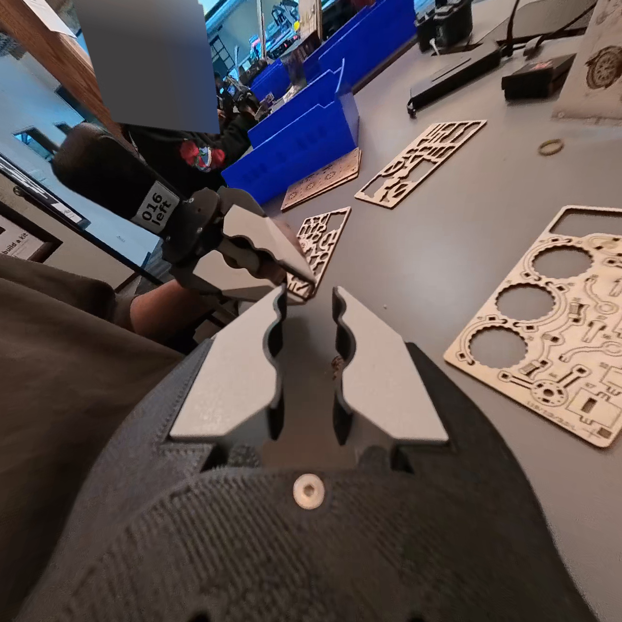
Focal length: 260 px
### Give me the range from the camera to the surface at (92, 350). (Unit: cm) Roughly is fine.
That's 26 centimetres.

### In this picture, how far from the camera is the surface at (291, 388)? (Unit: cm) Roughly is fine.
Somewhere near 26 centimetres.

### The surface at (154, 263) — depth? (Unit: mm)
3745 millimetres.

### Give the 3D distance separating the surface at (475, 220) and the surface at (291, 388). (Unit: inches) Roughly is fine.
Around 10 inches, point to point.

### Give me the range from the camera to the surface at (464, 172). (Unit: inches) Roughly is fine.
12 inches from the camera.

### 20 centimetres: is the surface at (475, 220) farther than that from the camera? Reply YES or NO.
YES

